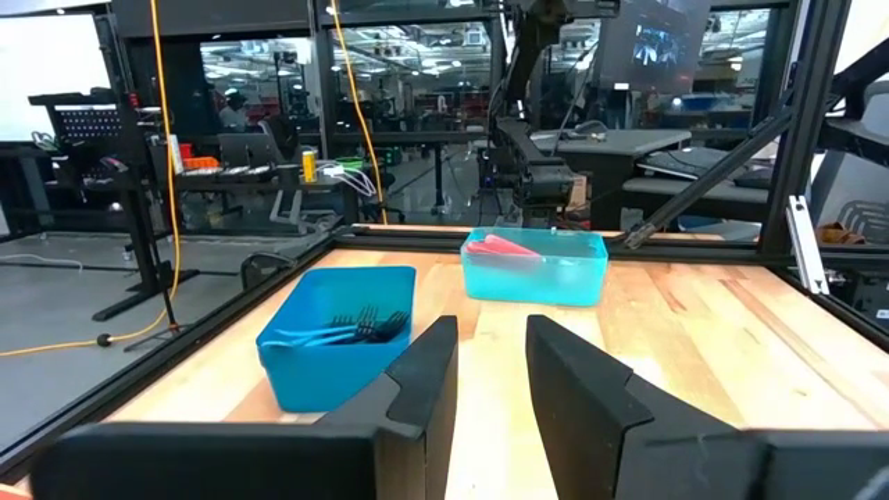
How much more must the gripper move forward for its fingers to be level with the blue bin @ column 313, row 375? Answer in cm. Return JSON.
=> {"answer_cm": 21.2}
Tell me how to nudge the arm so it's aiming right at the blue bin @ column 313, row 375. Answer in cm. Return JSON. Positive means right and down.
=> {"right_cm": -12.1, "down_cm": 16.1}
